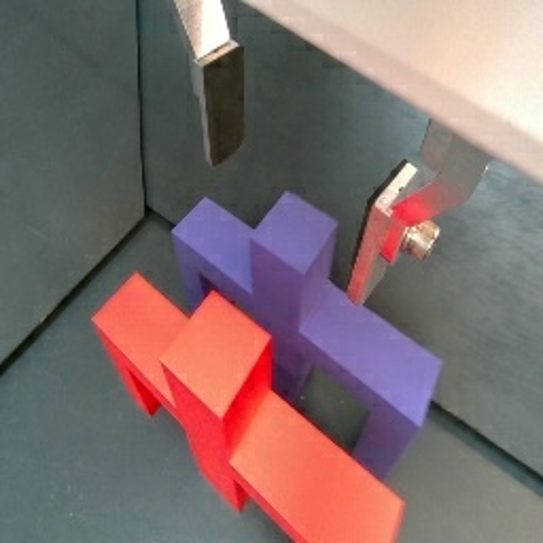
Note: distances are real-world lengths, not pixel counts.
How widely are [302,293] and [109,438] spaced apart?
148mm

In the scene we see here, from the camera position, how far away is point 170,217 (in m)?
0.296

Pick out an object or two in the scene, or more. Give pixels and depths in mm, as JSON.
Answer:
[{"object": "similar red block", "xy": [215, 393], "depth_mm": 117}]

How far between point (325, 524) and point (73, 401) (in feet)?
0.589

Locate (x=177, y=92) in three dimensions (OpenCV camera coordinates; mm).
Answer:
(-78, -121, 294)

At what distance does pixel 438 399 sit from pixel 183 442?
0.164 meters

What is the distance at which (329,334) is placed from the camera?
16.8 centimetres

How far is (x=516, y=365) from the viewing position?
19.6cm

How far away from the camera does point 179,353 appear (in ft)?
0.408

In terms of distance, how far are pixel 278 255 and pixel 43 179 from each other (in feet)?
0.689

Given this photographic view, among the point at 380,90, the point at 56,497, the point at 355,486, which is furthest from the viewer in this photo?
the point at 380,90

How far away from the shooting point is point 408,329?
0.718 ft

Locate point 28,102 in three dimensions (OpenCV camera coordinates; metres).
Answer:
(-0.180, -0.098, 0.251)

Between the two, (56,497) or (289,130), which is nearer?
(56,497)

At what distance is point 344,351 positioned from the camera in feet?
0.538

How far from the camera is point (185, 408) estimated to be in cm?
13.7

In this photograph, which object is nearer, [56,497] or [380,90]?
[56,497]

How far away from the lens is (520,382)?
19.5 cm
